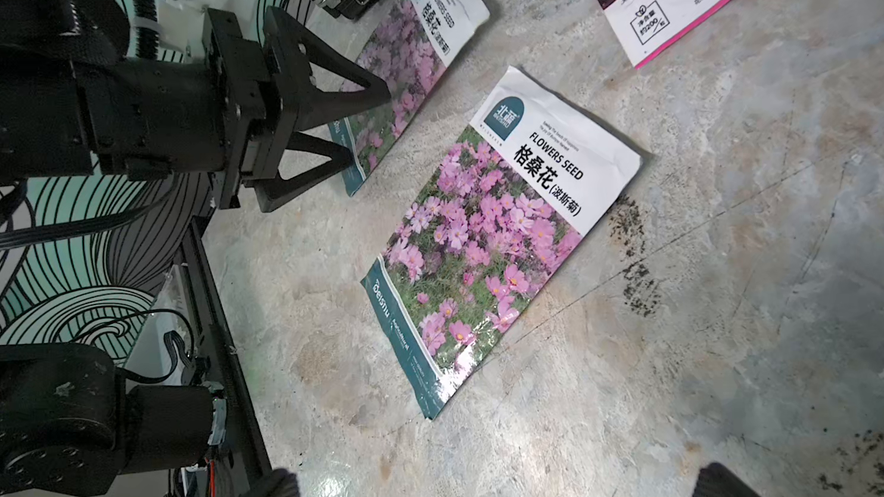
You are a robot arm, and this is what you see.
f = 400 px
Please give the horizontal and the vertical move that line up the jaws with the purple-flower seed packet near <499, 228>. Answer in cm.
0.7cm to the right; 0.2cm up.

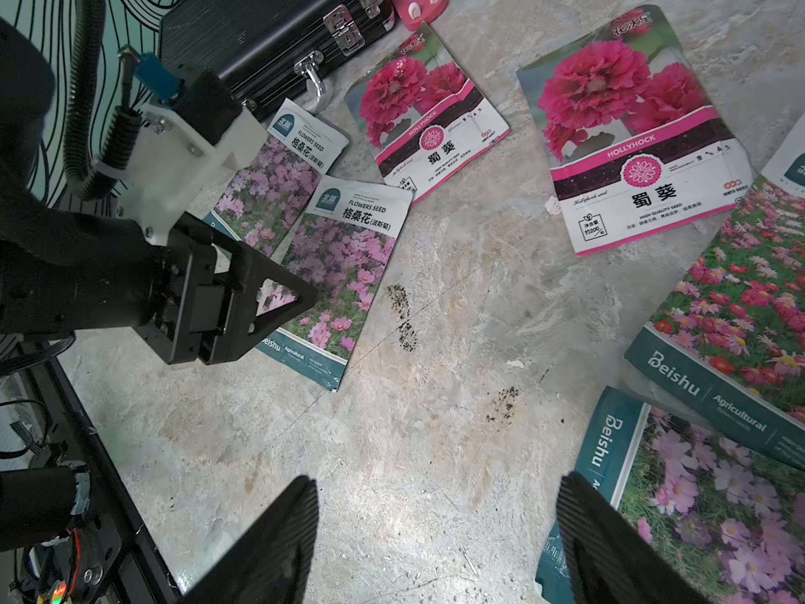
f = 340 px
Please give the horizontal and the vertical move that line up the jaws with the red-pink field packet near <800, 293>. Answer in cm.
20.2cm to the right; 0.8cm up.

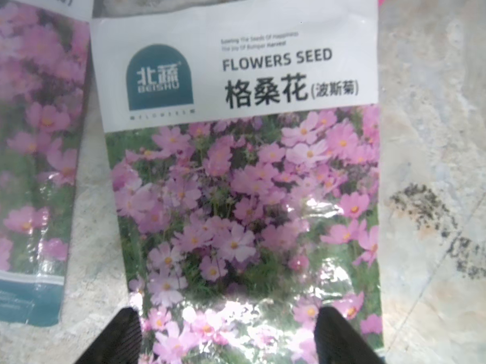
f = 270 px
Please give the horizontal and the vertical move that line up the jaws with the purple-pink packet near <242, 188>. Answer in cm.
0.7cm to the right; 2.5cm up.

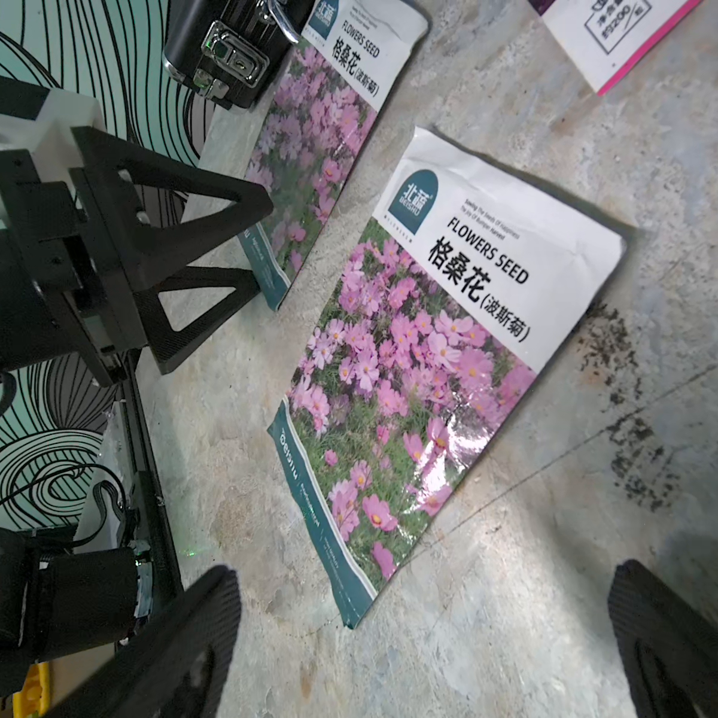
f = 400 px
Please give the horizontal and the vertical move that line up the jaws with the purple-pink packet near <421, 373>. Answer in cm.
0.2cm to the right; 1.2cm up.

